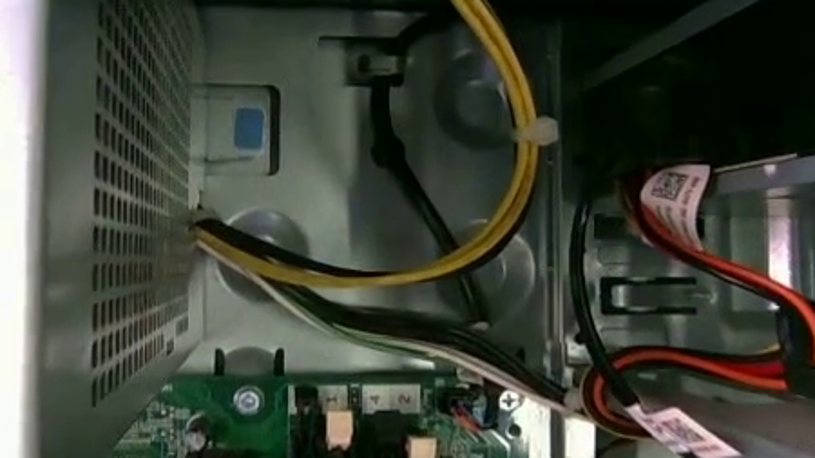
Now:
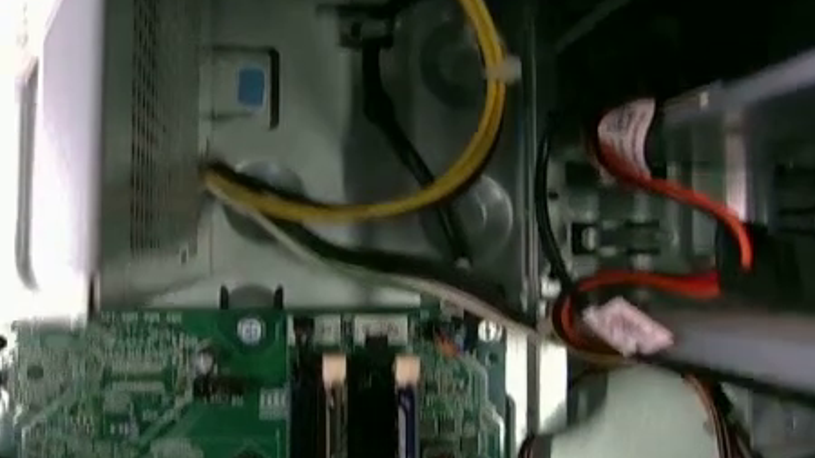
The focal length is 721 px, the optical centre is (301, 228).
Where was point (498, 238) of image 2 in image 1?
[519, 293]
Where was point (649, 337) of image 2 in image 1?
[707, 449]
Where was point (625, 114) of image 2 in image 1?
[674, 179]
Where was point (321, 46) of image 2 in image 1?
[325, 82]
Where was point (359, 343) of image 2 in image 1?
[367, 414]
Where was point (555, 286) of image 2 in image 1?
[581, 350]
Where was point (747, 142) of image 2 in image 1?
[804, 202]
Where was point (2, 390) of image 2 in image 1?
out of view
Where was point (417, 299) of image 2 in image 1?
[431, 364]
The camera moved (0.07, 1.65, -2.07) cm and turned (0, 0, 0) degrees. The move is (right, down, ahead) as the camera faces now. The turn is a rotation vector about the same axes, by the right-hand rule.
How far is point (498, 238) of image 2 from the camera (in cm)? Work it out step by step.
Same point in image 1: (519, 293)
Lens distortion: small
Corrected for the turn = (519, 293) rotated by (0, 0, 0) degrees = (519, 293)
Disparity in y = 293 − 238 = 55 px
Pixels from centre = 293 − 228 = 65 px
Depth = (focal length × move down − pixels from centre × move ahead) ÷ disparity = (721 × 1.65 − 65 × (-2.07)) ÷ 55 = (1189.65 − (-134.55)) ÷ 55 = 1324.2 ÷ 55 = 24.1 cm
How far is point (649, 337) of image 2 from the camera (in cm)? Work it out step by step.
Same point in image 1: (707, 449)
Lens distortion: small
Corrected for the turn = (707, 449) rotated by (0, 0, 0) degrees = (707, 449)
Disparity in y = 449 − 337 = 112 px
Pixels from centre = 449 − 228 = 221 px
Depth = (focal length × move down − pixels from centre × move ahead) ÷ disparity = (721 × 1.65 − 221 × (-2.07)) ÷ 112 = (1189.65 − (-457.47)) ÷ 112 = 1647.12 ÷ 112 = 14.7 cm
